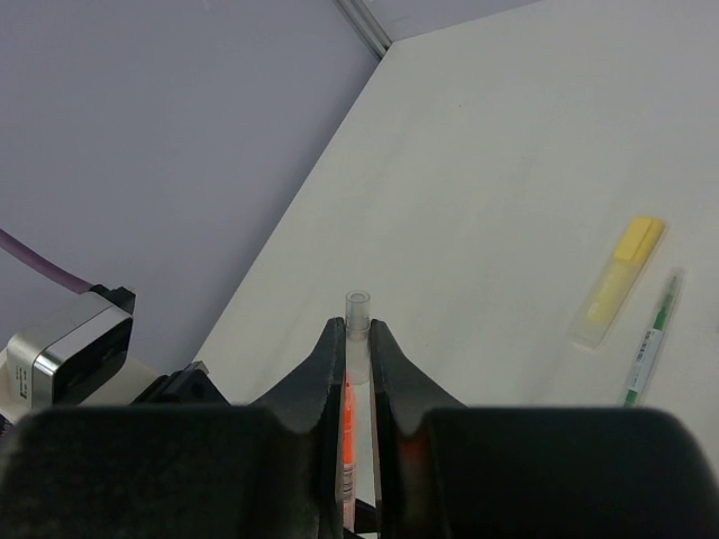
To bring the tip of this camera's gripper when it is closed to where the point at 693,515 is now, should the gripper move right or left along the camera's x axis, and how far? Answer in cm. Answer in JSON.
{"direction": "right", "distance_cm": 2.4}

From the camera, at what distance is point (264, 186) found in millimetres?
767

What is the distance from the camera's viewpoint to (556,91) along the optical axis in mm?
501

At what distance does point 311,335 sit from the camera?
555 mm

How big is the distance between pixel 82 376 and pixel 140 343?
55.6 centimetres

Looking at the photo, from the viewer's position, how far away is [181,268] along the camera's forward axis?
0.70 meters

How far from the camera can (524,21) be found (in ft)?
1.99

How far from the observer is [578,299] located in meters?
0.37

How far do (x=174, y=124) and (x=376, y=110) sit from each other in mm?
321

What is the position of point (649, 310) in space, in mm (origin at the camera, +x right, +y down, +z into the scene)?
(215, 27, 327)

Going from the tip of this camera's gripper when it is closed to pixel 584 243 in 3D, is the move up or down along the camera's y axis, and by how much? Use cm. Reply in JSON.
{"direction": "up", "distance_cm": 4.7}

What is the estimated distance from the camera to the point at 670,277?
1.076 ft

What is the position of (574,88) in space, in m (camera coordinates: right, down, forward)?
(0.235, -0.208, 0.487)

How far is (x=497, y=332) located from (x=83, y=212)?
0.56m

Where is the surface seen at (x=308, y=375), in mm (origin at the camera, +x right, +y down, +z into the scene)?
(-12, 22, 96)

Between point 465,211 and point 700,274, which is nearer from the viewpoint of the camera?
point 700,274

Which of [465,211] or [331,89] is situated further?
[331,89]

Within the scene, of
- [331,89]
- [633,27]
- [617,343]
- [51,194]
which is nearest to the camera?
[617,343]

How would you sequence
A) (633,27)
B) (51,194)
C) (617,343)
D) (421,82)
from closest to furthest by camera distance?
(617,343) → (633,27) → (51,194) → (421,82)

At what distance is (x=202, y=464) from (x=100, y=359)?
0.20 meters

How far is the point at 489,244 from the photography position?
452mm

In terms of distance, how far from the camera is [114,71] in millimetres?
590

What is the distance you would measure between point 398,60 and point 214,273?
49.7cm

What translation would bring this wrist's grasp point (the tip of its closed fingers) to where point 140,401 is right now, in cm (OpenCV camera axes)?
(-10.9, 4.4, 6.8)

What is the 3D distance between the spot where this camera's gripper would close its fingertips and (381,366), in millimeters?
48

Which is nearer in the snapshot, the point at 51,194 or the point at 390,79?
the point at 51,194

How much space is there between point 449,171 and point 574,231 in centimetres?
19.4
